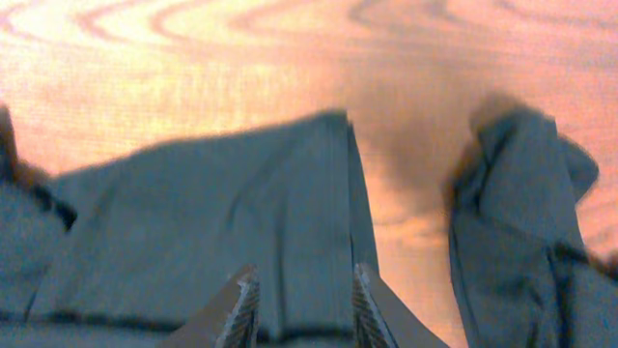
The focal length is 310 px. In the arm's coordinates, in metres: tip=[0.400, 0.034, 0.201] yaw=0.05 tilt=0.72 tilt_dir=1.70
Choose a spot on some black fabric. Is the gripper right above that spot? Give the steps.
Black fabric: pixel (537, 299)
Where the gripper would land: (322, 272)
Gap right in the picture ≈ 0.175 m
Gap up in the picture ≈ -0.020 m
Picture right, in the arm's axes = (cos(yaw), sin(yaw)) = (cos(0.05), sin(0.05)) = (0.999, 0.050)
Picture up, in the arm's axes = (-sin(yaw), cos(yaw)) = (-0.050, 0.999)
Move = gap right × picture right + gap up × picture up = 0.175 × (0.999, 0.050) + (-0.020) × (-0.050, 0.999) = (0.176, -0.011) m
Goal = tip + move = (0.400, 0.034) + (0.176, -0.011) = (0.576, 0.023) m
Length of the move = √(0.176² + (-0.011)²) = 0.176 m
Lined up (within 0.02 m)? 0.176 ≥ 0.02, so no
